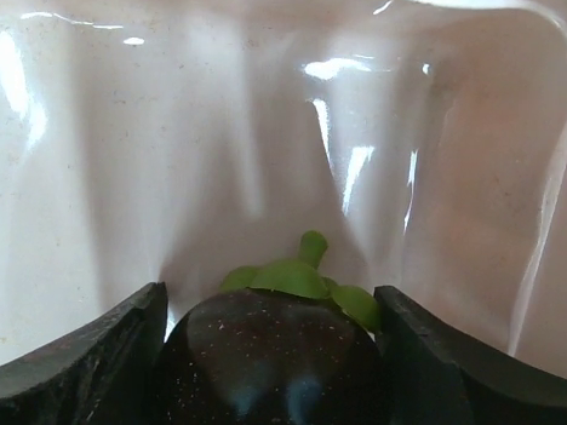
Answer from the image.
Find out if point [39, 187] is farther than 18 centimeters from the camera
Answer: no
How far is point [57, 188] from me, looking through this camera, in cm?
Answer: Estimated at 13.9 centimeters.
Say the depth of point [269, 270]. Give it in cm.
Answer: Looks like 13.5 centimeters.
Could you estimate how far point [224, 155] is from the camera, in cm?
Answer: Maybe 14.3 centimeters.
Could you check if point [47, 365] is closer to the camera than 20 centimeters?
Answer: yes
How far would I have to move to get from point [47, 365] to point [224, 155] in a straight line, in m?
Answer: Just about 0.078 meters.
